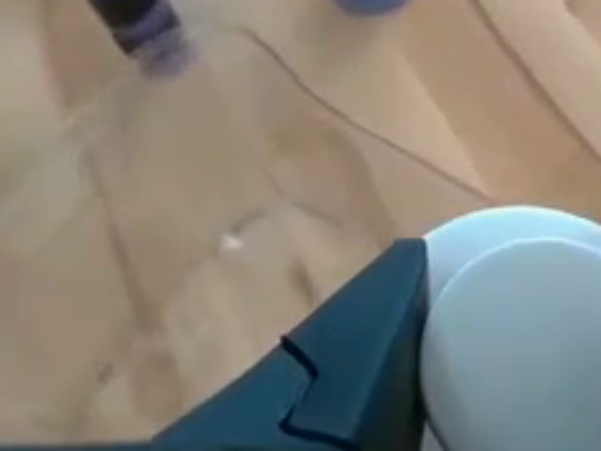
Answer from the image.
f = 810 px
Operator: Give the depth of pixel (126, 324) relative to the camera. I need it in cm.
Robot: Around 39 cm.
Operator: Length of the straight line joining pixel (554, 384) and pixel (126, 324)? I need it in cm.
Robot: Around 32 cm.
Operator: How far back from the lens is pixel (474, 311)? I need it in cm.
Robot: Around 9 cm.
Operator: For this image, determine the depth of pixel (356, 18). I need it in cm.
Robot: Around 43 cm.
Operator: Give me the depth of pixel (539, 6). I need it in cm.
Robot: Around 41 cm.
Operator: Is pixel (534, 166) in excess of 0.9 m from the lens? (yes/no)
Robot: No.
